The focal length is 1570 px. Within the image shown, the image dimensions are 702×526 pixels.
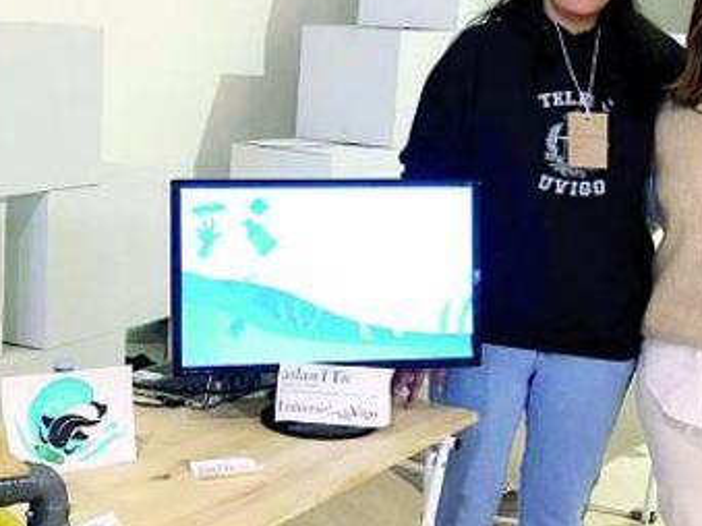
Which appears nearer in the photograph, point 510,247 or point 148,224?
point 510,247

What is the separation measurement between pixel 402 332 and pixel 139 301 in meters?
1.73

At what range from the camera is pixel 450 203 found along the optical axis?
2340mm

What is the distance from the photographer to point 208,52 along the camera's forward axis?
5554mm

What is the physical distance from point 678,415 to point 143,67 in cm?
314

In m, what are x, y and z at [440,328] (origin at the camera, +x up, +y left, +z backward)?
(-0.10, -0.13, -2.35)

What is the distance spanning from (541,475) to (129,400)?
798 mm

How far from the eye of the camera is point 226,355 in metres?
2.23

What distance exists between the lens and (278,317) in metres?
2.25

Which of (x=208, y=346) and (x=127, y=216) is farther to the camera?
(x=127, y=216)

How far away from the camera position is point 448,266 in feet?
7.68

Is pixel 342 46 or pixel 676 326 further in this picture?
pixel 342 46

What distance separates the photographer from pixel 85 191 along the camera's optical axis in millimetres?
3671

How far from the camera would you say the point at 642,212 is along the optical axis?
2.50m

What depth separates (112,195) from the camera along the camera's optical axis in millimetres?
3802

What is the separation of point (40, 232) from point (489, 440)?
144 cm

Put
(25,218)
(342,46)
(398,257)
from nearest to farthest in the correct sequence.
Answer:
(398,257) < (25,218) < (342,46)

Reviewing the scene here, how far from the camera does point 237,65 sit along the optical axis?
18.8 feet

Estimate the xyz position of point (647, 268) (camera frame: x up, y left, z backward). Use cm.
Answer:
(-1, -45, -250)

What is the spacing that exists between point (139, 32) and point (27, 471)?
3951mm

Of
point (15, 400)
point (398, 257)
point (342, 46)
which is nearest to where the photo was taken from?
point (15, 400)

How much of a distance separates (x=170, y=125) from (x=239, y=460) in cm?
345

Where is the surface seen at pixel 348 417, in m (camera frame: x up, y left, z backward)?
(-0.22, 0.00, -2.25)
